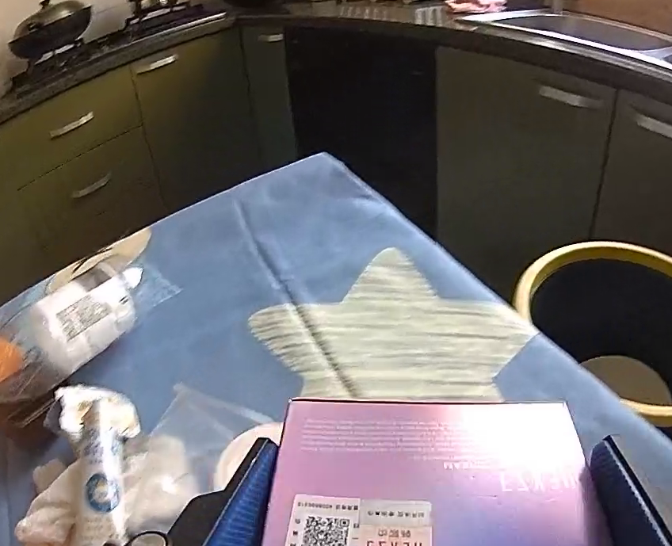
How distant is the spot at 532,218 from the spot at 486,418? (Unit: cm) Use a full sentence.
Measured in 3D, the distance from the spot at 486,418 to the spot at 532,218 is 91.0cm.
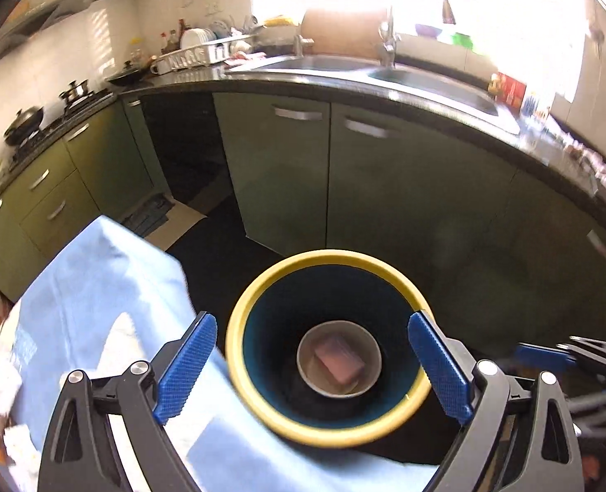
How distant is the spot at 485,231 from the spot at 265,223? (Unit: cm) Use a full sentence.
Measured in 3D, the distance from the spot at 265,223 to the spot at 485,231 is 76.7cm.
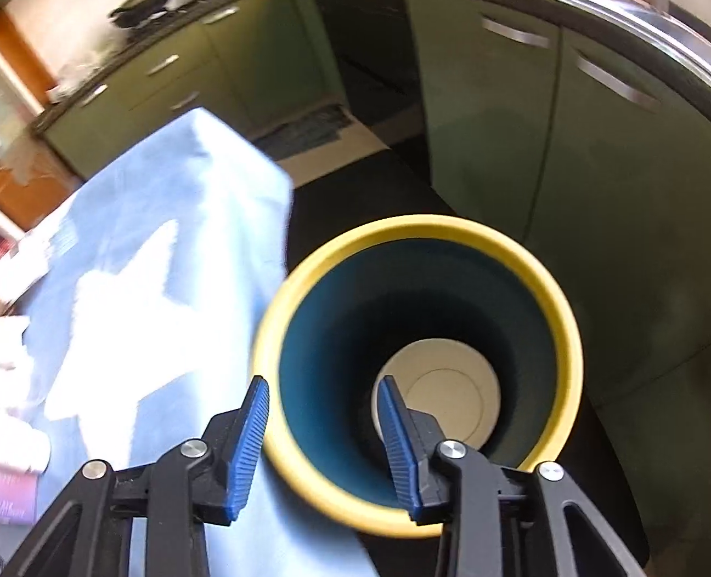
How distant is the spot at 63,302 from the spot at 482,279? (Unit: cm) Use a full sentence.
Measured in 3D, the distance from the spot at 482,279 to the spot at 63,302 is 39.5cm.
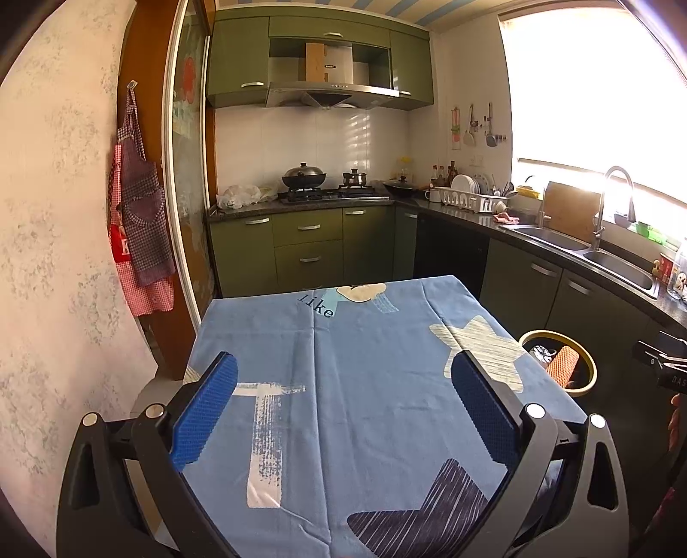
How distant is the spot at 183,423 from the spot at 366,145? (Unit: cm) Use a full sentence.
Measured in 3D, the distance from the spot at 366,145 to the spot at 183,423 is 240.3cm.
